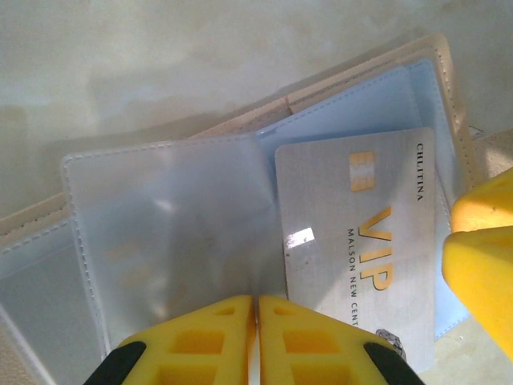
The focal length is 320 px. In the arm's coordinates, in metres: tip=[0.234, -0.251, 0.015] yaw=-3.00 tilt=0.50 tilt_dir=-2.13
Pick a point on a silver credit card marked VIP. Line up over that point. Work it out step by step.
Silver credit card marked VIP: at (361, 241)
Where the gripper would land: (249, 304)
Error right in the image ~ 0.033 m
Error up in the image ~ 0.020 m
Image right, in the arm's axes = (cos(yaw), sin(yaw)) = (cos(-3.00), sin(-3.00)) = (-0.990, -0.141)
Image up, in the arm's axes = (-sin(yaw), cos(yaw)) = (0.141, -0.990)
Move = error right * image right + error up * image up = 0.033 * (-0.990, -0.141) + 0.020 * (0.141, -0.990) = (-0.030, -0.024) m
New position = tip + move = (0.234, -0.251) + (-0.030, -0.024) = (0.204, -0.275) m
Length of the move = sqrt((-0.030)**2 + (-0.024)**2) = 0.038 m
Lined up to begin with (within 0.02 m)? 0.038 >= 0.02, so no
